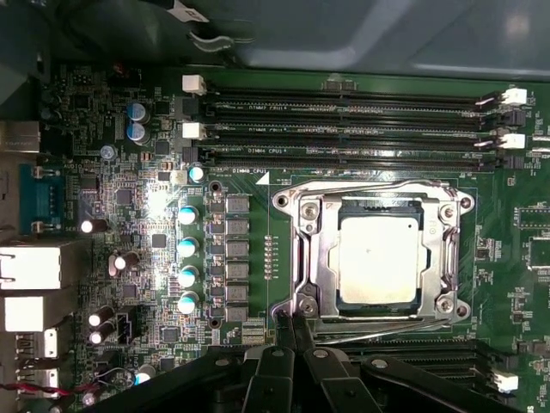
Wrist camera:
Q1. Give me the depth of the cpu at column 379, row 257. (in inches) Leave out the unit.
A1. 6.5

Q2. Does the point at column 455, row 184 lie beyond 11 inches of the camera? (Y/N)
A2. N

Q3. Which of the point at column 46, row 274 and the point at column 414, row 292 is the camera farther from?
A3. point at column 414, row 292

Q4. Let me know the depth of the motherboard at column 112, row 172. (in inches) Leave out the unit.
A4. 6.4

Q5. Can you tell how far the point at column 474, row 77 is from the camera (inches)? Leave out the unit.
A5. 6.8

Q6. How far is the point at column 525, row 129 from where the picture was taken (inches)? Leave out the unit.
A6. 7.0

